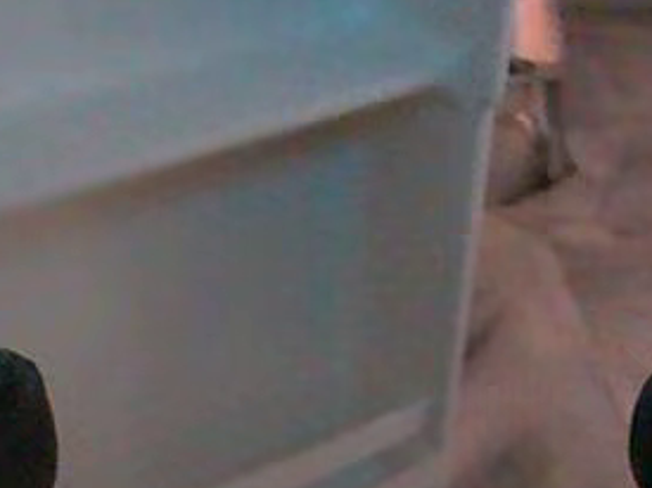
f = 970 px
Prompt: Please verify whether the lens is less than 8 inches from the spot at (439, 181). Reply YES or NO.
Response: NO

Prompt: distance from camera to the spot at (39, 60), in inches?
Response: 15.6 inches

Prompt: please estimate depth for the spot at (29, 36)
Measure in inches.
Response: 15.4 inches

Prompt: Tell me the distance from the viewpoint to the spot at (46, 27). Measure in inches.
Response: 15.5 inches

Prompt: Estimate depth: the spot at (425, 302). Measure in inches.
Response: 20.5 inches

Prompt: How far is the spot at (340, 24) from where the picture was taken, in inches?
Response: 18.6 inches

Prompt: what is distance of the spot at (36, 470) to the camera
Measure in inches.
Response: 3.9 inches

Prompt: I want to know how far the spot at (425, 302) is from the spot at (340, 24). Measure in inches.
Response: 5.9 inches

